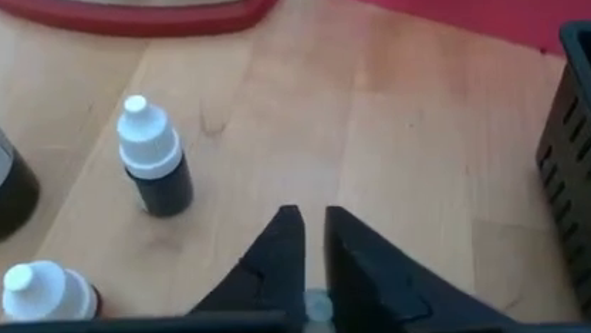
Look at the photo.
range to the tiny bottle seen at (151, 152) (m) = 0.131
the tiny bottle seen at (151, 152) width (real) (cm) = 1.7
